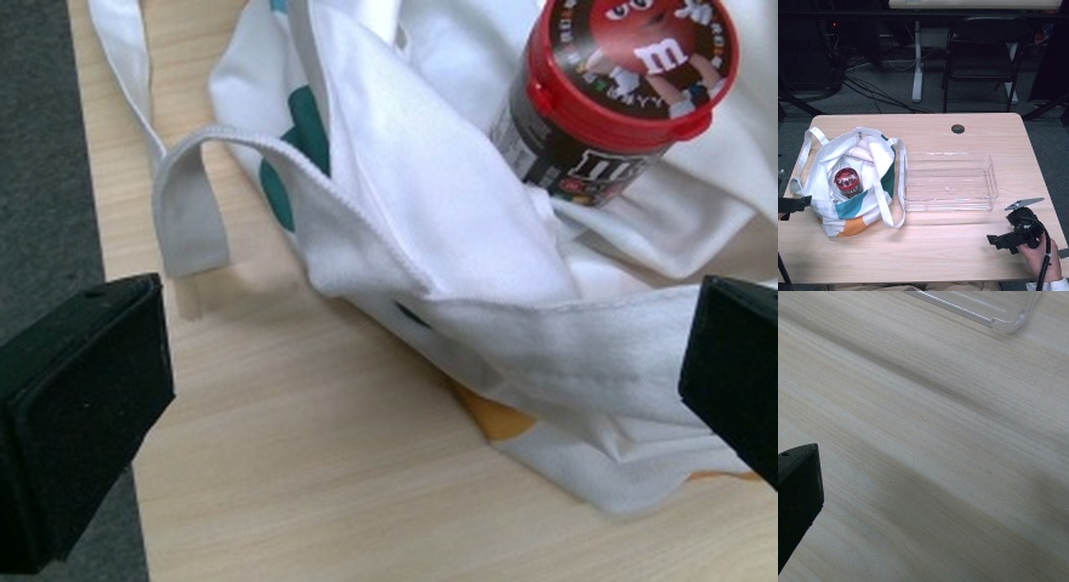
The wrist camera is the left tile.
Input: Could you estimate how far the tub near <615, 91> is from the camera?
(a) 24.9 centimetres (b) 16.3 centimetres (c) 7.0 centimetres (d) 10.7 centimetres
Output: b
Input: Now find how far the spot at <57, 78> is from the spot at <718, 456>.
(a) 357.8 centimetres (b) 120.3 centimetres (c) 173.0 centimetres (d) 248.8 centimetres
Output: b
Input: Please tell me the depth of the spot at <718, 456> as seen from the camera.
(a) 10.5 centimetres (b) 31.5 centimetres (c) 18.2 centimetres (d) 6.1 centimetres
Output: c
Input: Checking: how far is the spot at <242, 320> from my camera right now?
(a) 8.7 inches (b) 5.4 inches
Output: a
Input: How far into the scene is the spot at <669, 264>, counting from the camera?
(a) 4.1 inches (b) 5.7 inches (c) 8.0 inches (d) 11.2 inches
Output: c
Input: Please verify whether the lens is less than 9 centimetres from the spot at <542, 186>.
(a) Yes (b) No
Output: b
